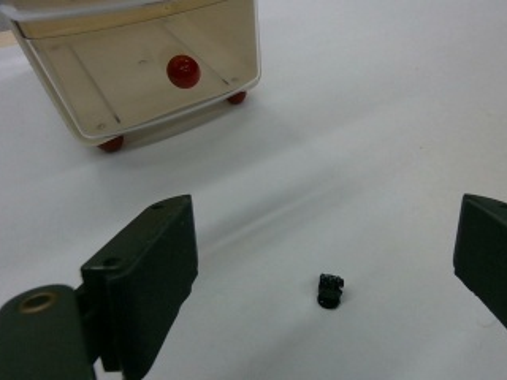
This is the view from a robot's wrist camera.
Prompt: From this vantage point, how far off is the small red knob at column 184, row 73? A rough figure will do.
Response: 7 inches

